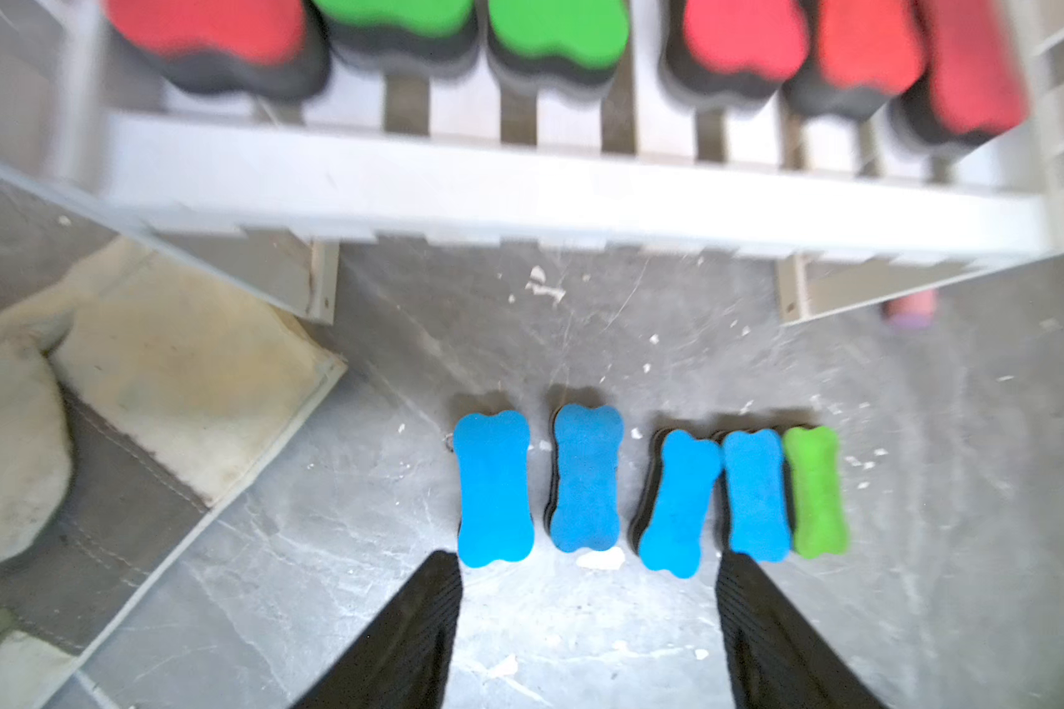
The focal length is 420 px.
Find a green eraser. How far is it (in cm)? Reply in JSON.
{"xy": [810, 445], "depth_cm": 25.4}
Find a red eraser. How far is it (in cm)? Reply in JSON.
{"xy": [180, 15], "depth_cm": 8.8}
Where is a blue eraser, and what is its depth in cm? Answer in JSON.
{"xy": [489, 437], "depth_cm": 21.8}
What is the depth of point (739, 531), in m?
0.239
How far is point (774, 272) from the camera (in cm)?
29.0
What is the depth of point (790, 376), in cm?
28.2
